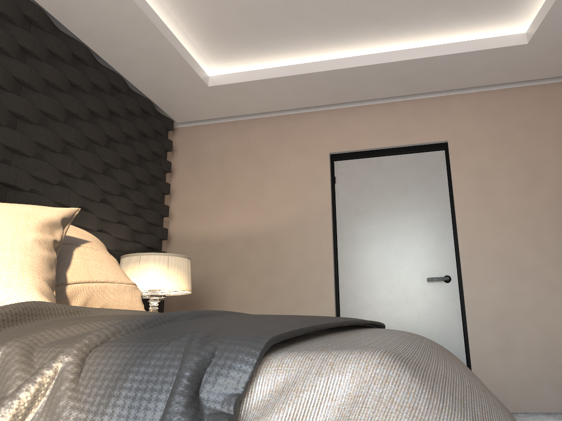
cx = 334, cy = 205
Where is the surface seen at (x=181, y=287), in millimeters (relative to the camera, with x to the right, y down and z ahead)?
(-953, 511, 3011)

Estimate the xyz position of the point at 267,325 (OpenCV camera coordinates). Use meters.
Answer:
(-0.09, 0.16, 0.63)

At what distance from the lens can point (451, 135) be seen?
399 cm

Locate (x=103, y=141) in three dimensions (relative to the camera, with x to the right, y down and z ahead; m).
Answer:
(-1.59, -0.45, 3.34)

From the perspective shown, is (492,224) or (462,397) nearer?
(462,397)

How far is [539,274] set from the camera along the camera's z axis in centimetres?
359

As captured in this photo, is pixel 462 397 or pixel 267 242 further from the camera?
pixel 267 242

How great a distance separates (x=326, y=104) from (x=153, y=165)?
5.09 ft

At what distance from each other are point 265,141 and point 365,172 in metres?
0.94

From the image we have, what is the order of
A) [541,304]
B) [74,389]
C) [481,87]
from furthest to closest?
[481,87] > [541,304] > [74,389]

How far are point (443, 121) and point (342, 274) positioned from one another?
1.53m

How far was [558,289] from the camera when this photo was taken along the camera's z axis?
3545mm

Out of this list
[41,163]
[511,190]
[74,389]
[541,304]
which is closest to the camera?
[74,389]

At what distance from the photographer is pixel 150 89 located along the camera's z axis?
3807mm

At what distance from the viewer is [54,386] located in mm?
518

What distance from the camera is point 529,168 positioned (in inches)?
150

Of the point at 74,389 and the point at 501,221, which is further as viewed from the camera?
the point at 501,221

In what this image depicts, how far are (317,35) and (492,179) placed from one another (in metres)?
1.75

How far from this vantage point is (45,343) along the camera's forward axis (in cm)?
59

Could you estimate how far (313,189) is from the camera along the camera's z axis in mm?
4103

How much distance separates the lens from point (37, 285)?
1.16m

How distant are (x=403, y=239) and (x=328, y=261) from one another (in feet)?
2.08

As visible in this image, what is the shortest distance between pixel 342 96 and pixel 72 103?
78.9 inches
